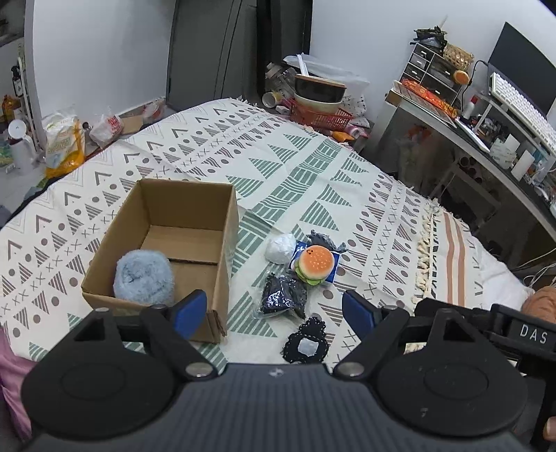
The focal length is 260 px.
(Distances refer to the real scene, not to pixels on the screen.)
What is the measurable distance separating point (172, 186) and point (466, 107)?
102.6 cm

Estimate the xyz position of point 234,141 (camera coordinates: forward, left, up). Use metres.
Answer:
(0.604, 0.100, 0.222)

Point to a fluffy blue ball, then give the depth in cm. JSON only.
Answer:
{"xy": [143, 278], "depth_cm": 26.8}

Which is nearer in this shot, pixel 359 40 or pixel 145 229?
pixel 145 229

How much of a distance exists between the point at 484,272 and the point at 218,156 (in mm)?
753

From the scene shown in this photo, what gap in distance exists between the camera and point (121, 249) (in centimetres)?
30.0

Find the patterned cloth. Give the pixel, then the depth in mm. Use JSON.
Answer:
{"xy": [313, 167], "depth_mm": 603}

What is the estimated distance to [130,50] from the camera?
3.394ft

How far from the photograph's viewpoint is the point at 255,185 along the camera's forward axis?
0.519 metres

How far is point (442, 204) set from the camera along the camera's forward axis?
95.8 cm

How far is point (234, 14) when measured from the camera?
979 mm

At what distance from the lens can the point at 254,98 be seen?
864 millimetres

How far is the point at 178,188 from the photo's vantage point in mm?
355

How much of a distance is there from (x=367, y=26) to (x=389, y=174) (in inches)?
26.39

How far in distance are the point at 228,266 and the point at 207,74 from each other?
141.9 cm

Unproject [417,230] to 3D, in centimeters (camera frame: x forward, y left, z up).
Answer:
(54.7, -33.9, 0.3)

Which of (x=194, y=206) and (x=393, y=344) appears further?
(x=194, y=206)

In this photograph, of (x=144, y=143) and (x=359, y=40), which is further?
(x=359, y=40)

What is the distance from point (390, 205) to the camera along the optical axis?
57.4cm
